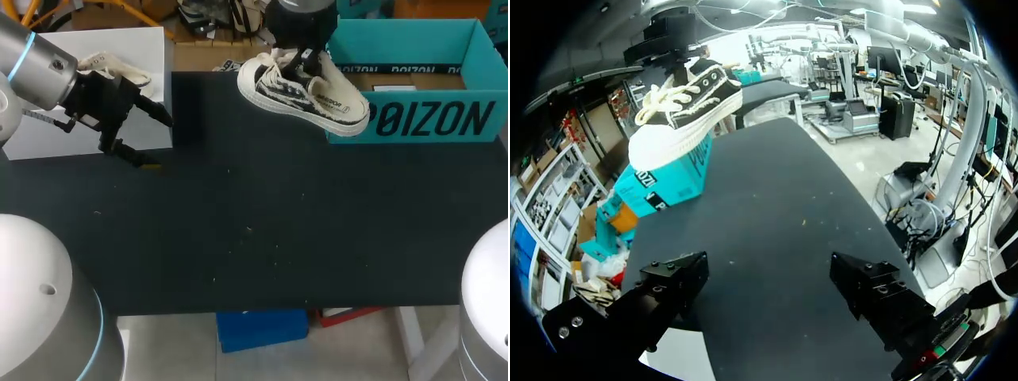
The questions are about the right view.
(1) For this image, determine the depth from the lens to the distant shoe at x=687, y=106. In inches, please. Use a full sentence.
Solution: Seen from the camera, the distant shoe at x=687, y=106 lies at a depth of 7.5 inches.
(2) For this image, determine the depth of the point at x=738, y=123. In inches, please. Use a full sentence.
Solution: Seen from the camera, the point at x=738, y=123 lies at a depth of 53.9 inches.
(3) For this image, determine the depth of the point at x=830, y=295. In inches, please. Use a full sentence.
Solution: Seen from the camera, the point at x=830, y=295 lies at a depth of 8.7 inches.
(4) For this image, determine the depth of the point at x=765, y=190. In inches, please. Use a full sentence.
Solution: Seen from the camera, the point at x=765, y=190 lies at a depth of 17.3 inches.
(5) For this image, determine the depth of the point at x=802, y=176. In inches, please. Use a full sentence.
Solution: Seen from the camera, the point at x=802, y=176 lies at a depth of 17.5 inches.
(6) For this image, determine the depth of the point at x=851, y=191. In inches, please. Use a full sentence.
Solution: Seen from the camera, the point at x=851, y=191 lies at a depth of 14.4 inches.
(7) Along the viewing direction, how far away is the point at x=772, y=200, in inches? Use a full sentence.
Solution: The point at x=772, y=200 sits 15.9 inches from the camera.
